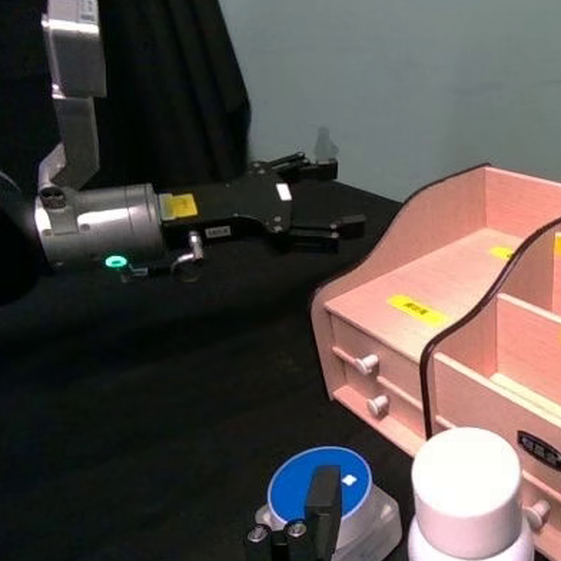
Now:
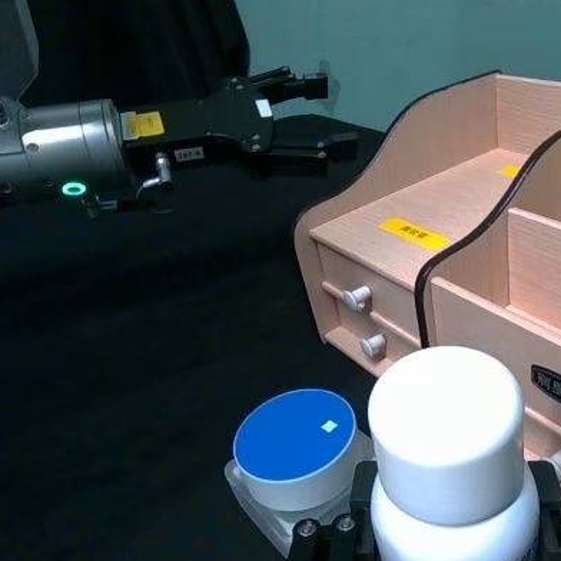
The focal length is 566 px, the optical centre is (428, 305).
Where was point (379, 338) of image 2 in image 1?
[383, 398]
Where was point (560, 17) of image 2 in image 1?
[540, 111]
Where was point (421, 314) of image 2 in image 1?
[424, 383]
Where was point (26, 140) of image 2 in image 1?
[80, 221]
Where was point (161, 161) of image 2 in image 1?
[194, 238]
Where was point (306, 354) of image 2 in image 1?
[316, 409]
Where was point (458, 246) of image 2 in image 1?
[456, 327]
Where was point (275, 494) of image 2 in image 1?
hidden
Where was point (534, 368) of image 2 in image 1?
[519, 433]
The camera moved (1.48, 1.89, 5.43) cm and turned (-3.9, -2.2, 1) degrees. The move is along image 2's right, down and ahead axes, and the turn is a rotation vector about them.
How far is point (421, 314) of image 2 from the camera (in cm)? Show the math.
Match in image 1: (424, 383)
Lens distortion: small
With the camera's turn undone = (424, 383) rotated by (3.9, 2.2, -1) degrees = (447, 344)
Parallax in y = 344 - 314 = 30 px
Pixels from centre = 344 - 305 = 39 px
Depth = (focal length * move down - pixels from centre * move ahead) / parallax = (566 * 1.89 - 39 * 5.43) / 30 = (1069.74 - 211.77) / 30 = 857.97 / 30 = 28.6 cm
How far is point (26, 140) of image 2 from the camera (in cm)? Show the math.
Match in image 1: (80, 221)
Lens distortion: small
With the camera's turn undone = (80, 221) rotated by (3.9, 2.2, -1) degrees = (104, 189)
Parallax in x = 104 - 26 = 78 px
Pixels from centre = 104 - 428 = -324 px
Depth = (focal length * move right - pixels from centre * move ahead) / parallax = (566 * 1.48 - (-324) * 5.43) / 78 = (837.68 - (-1759.32)) / 78 = 2597 / 78 = 33.3 cm
